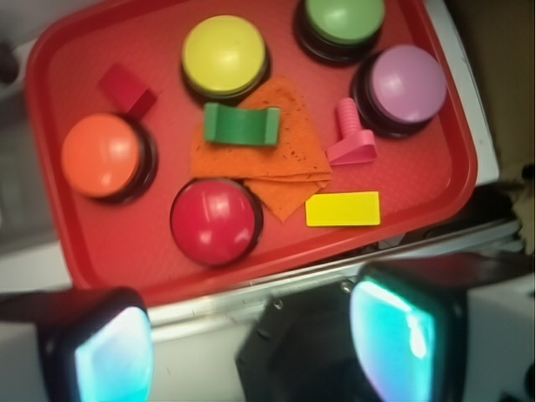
the red button seen at x=216, y=217 broader than 3.3 cm
Answer: yep
I'm wondering how far the orange cloth seen at x=287, y=172 is from the red tray seen at x=423, y=175.
Answer: roughly 14.2 cm
